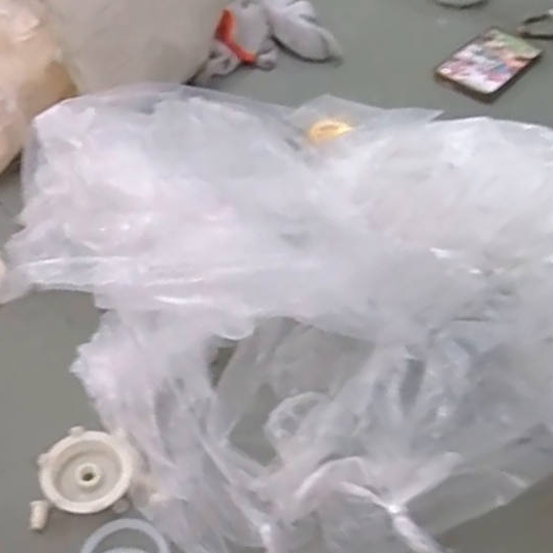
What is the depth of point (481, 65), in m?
0.842
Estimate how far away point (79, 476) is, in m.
0.429
